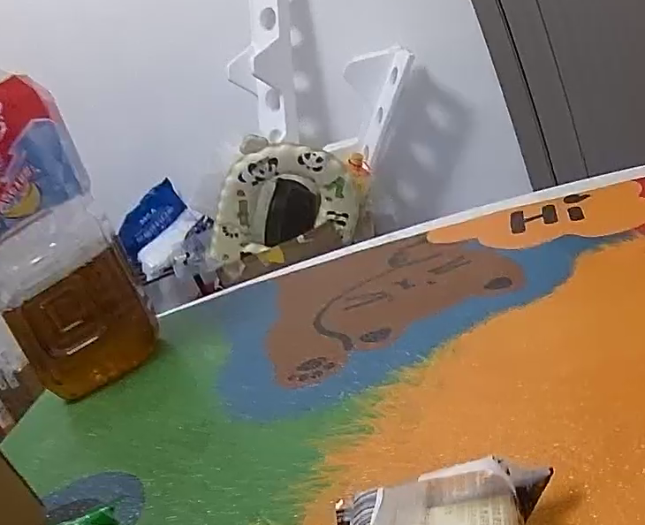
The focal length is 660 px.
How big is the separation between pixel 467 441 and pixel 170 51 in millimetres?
1901

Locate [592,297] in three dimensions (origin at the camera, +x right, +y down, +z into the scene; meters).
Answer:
(0.127, 0.014, 0.296)

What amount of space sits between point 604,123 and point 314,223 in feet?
2.73

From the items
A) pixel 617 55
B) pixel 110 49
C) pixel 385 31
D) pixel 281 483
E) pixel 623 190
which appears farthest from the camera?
pixel 110 49

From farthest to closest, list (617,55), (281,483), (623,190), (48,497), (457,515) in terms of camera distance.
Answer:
(617,55) > (623,190) > (48,497) > (281,483) > (457,515)

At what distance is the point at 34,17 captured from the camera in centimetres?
197.2

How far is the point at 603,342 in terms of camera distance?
0.26 meters

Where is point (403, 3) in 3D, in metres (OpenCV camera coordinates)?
(0.190, -0.713, 1.700)

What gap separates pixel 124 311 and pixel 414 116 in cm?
146.8

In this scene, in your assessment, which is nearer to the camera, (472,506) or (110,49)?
(472,506)

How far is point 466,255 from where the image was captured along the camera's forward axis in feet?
1.33

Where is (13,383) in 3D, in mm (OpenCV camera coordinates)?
(-1229, 409, 2373)

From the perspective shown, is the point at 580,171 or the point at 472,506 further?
the point at 580,171

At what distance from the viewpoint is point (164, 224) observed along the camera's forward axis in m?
2.08

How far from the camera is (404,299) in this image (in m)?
0.38

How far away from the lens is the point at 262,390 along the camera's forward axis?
1.157ft

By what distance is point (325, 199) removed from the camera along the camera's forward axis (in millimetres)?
1663

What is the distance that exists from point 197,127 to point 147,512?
1.81m

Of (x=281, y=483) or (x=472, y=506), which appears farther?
(x=281, y=483)

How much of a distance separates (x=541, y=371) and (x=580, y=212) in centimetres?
17.2

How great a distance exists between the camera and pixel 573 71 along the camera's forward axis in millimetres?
1646

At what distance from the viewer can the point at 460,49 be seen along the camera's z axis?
171.3 centimetres

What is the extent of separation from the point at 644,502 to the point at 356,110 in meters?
1.73
